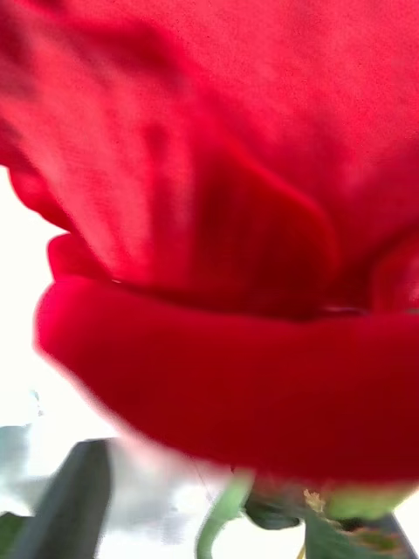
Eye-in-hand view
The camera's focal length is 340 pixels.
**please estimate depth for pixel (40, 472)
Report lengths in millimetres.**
Approx. 103 mm

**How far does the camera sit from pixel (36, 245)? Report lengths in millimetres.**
Approx. 84 mm

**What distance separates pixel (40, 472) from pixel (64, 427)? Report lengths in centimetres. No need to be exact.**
Approx. 2 cm

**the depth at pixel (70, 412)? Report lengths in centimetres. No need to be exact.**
Approx. 10 cm

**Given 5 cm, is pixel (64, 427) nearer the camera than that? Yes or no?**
No

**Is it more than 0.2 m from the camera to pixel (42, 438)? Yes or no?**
No

